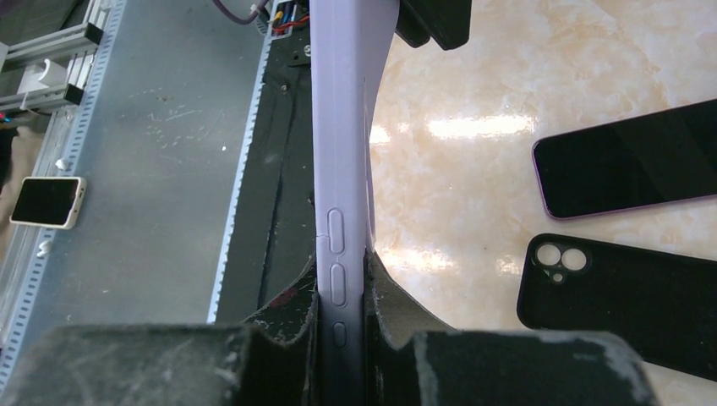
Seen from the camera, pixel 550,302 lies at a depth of 11 inches.
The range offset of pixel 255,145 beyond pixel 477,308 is 5 inches.
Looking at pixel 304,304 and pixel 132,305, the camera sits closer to pixel 304,304.
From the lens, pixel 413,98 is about 15 inches away.
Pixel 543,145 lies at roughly 12 inches from the camera.
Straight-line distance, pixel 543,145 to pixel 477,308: 6 inches.
